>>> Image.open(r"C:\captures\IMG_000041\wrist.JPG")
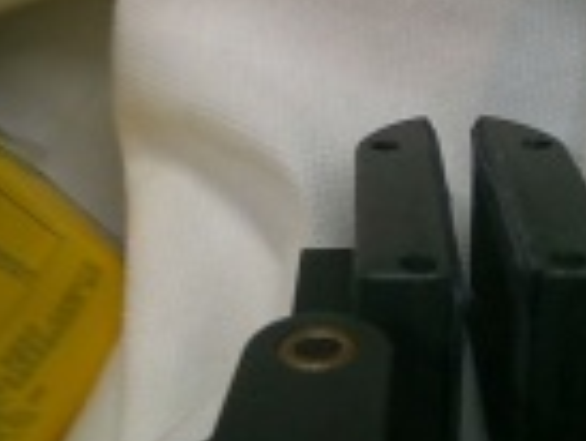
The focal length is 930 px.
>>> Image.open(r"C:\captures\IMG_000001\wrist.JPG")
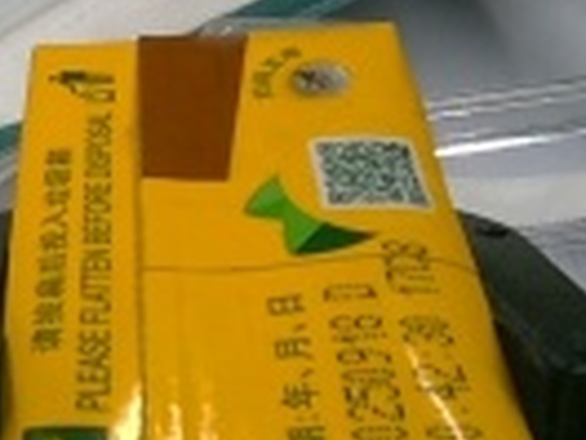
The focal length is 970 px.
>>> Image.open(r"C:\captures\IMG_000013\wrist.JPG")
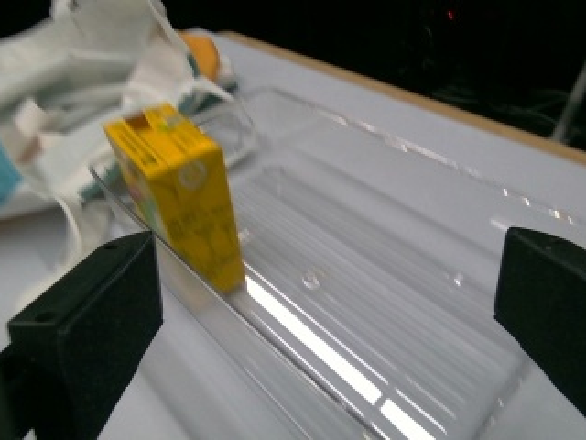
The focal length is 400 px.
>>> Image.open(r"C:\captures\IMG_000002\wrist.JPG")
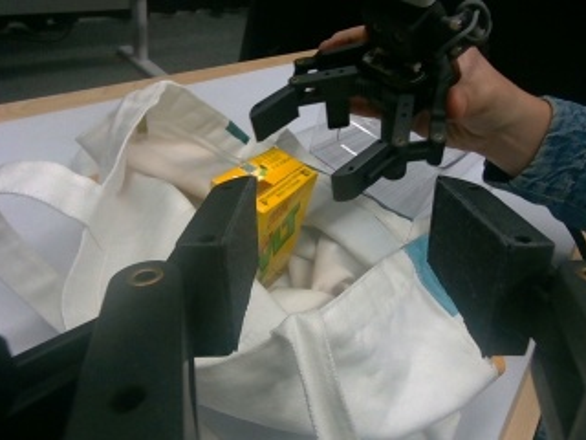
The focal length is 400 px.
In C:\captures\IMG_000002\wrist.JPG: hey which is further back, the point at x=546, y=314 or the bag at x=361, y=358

The bag at x=361, y=358.

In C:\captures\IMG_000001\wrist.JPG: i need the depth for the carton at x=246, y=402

7.3 cm.

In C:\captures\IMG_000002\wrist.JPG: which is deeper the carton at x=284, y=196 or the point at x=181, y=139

The point at x=181, y=139.

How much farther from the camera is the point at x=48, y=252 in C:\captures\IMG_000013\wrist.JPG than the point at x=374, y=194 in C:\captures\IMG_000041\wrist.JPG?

22.9 cm.

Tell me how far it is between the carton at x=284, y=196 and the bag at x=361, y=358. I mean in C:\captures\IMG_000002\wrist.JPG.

10.4 cm.

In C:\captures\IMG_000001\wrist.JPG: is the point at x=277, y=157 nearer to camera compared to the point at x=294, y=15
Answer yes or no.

Yes.

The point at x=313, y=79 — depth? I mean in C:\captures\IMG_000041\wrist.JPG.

10.0 cm.

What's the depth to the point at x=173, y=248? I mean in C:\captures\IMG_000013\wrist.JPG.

21.4 cm.

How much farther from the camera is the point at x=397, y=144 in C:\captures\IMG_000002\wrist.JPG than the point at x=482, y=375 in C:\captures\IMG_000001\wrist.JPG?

16.6 cm.

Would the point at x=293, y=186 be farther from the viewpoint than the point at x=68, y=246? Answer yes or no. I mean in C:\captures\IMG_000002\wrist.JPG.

No.

